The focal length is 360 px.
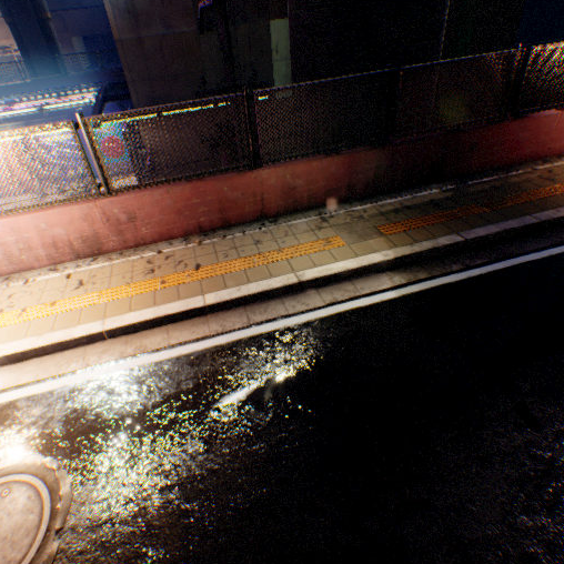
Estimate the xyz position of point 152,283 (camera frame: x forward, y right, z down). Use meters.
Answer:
(5.37, -2.00, 0.01)

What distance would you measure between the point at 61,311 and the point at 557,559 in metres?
5.81

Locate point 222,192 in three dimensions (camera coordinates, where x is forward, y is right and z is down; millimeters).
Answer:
(6074, -1051, -1576)

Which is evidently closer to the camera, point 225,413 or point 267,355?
point 225,413

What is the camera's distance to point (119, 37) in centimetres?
1274

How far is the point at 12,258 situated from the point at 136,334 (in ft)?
9.24

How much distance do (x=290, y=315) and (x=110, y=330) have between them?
242 cm

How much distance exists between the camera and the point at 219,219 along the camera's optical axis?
635 cm

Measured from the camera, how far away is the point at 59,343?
179 inches

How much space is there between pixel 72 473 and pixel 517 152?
30.4ft

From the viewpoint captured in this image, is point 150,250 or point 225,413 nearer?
point 225,413

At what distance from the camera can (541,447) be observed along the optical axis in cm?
342

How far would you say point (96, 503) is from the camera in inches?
127

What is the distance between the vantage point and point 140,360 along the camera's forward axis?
4.48m

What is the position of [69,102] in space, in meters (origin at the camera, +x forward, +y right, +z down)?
(14.58, -9.35, -7.88)

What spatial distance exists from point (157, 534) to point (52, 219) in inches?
187

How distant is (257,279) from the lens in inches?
208

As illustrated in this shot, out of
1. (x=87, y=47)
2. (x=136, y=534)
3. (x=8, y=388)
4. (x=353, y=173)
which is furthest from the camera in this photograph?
(x=87, y=47)

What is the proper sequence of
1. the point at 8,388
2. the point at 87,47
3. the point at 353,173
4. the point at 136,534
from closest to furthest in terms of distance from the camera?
the point at 136,534 → the point at 8,388 → the point at 353,173 → the point at 87,47

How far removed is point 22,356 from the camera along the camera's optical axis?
450 centimetres

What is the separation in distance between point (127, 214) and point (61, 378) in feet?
8.99

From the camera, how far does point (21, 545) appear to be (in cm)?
300

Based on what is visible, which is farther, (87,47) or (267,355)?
(87,47)
